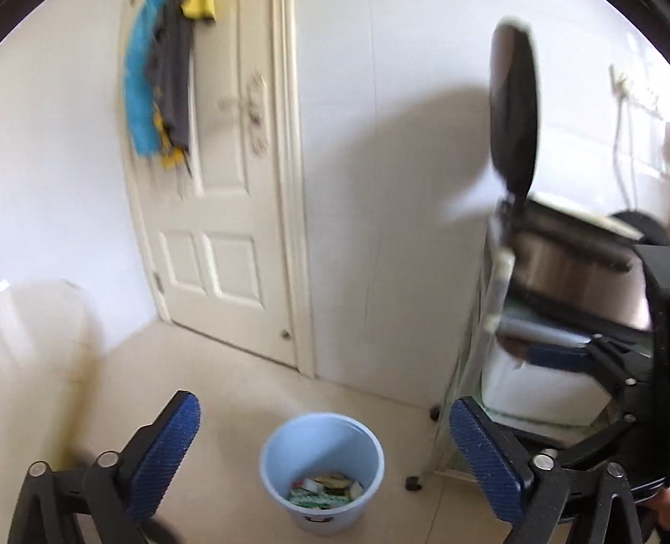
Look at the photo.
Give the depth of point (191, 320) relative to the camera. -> Approx. 1.306 m
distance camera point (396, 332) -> Approx. 0.825 m
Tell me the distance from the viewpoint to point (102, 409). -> Approx. 0.845 m
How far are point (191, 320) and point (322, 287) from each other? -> Approx. 0.765 m
